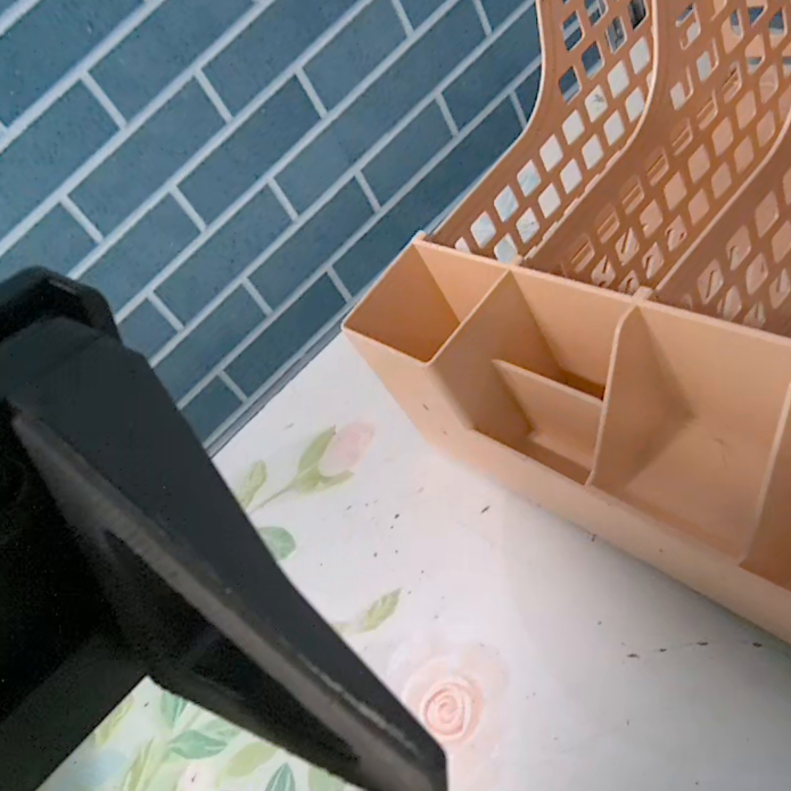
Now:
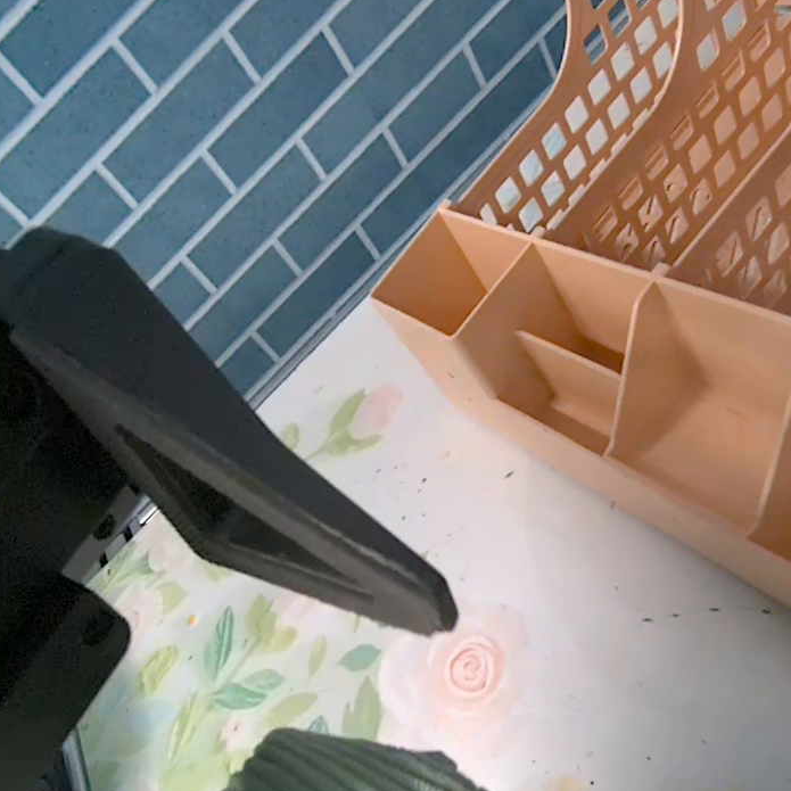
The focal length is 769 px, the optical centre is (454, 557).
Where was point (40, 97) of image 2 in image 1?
[4, 127]
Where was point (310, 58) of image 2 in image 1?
[283, 100]
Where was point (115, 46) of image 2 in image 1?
[84, 79]
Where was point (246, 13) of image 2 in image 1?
[218, 53]
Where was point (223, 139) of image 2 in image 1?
[193, 176]
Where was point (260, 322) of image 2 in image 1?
[227, 361]
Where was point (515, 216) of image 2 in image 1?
[489, 250]
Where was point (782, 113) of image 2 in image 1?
[754, 153]
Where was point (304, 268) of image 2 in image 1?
[274, 307]
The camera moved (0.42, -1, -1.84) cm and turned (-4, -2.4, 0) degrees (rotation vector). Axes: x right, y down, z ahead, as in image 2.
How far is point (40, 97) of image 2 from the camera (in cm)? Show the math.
Same point in image 1: (4, 127)
Lens distortion: small, but non-square pixels can throw off triangulation
Estimated depth ≈ 50.2 cm
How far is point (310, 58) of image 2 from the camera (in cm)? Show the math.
Same point in image 1: (283, 100)
Lens distortion: small, but non-square pixels can throw off triangulation
Estimated depth ≈ 57.1 cm
